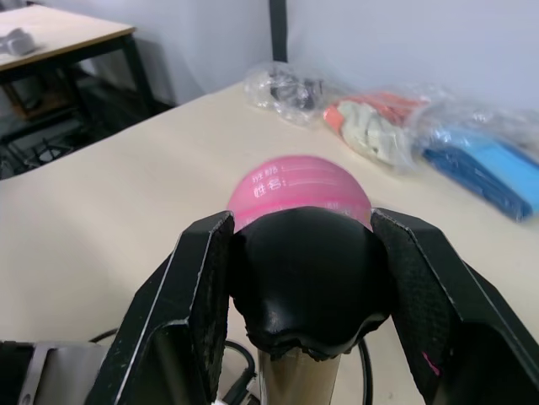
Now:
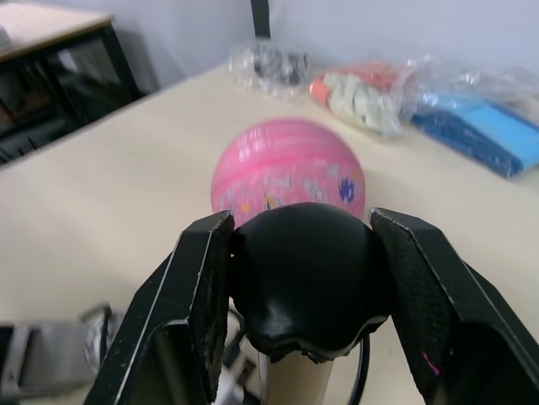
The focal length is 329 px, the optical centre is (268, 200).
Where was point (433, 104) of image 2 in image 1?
[445, 140]
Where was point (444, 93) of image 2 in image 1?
[456, 130]
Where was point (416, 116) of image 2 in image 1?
[428, 151]
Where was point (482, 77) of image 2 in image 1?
[495, 116]
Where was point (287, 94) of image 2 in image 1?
[301, 118]
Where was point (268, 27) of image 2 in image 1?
[285, 49]
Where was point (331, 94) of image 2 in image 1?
[345, 122]
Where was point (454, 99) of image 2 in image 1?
[466, 137]
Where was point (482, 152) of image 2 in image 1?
[491, 192]
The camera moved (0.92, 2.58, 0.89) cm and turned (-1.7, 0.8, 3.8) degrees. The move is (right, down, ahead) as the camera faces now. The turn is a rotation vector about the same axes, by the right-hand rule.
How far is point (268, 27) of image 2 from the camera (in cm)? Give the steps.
Match in image 1: (285, 49)
Lens distortion: small
Corrected for the turn = (285, 49) rotated by (1.7, -0.8, -3.8) degrees = (270, 36)
Parallax in y = 36 - 27 = 9 px, too small to triangulate
Depth by eye ≈ 100.5 cm
